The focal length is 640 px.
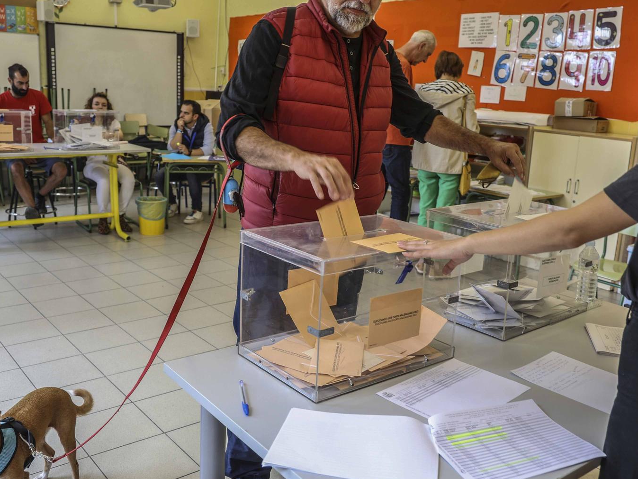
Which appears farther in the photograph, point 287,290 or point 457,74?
point 457,74

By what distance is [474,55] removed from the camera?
562cm

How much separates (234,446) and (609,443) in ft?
3.42

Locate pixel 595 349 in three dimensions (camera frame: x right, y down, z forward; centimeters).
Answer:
(70, 28, 162)

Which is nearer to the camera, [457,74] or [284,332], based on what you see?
[284,332]

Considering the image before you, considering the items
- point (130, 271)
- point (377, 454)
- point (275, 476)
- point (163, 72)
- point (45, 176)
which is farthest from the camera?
point (163, 72)

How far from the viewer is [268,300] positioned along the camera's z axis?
1.47m

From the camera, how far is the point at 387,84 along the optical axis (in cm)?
191

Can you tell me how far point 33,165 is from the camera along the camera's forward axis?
581 cm

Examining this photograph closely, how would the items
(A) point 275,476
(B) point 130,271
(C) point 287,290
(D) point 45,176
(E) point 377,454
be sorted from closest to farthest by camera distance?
1. (E) point 377,454
2. (C) point 287,290
3. (A) point 275,476
4. (B) point 130,271
5. (D) point 45,176

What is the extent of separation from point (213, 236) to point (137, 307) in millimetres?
1848

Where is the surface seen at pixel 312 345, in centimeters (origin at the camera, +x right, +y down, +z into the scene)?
(-1, 22, 136)

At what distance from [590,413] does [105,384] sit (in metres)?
2.16

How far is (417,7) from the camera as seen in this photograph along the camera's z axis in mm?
6069

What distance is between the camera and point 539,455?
111 centimetres

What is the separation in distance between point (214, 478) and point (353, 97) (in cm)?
105

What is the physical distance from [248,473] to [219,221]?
4.42 meters

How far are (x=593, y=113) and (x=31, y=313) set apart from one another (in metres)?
4.09

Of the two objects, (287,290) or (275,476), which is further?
(275,476)

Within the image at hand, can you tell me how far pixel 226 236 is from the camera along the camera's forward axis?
18.4 feet

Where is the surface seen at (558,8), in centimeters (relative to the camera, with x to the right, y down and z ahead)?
(186, -179, 496)

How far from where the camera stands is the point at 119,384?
2.83 m

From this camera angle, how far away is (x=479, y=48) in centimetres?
557
